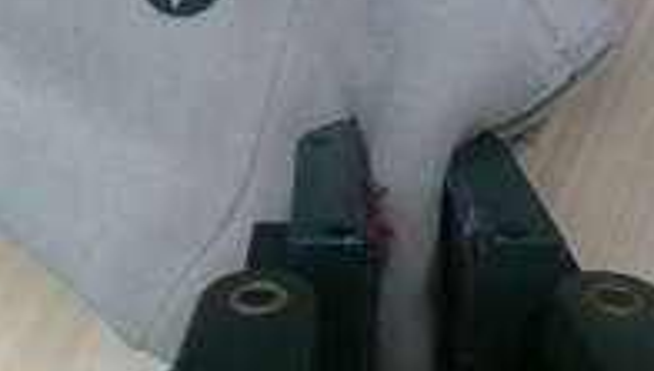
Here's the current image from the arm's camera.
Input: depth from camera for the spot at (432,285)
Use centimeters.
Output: Somewhere near 9.2 centimeters.
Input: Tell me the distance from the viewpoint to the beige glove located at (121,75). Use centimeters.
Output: The beige glove located at (121,75) sits about 14.1 centimeters away.
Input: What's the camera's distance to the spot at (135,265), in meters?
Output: Its depth is about 0.136 meters.
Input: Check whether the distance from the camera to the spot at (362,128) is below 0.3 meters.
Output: yes
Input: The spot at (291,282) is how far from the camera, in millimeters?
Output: I'd say 74 millimeters.
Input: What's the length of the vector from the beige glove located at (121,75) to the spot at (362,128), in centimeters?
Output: I'd say 5.8 centimeters.
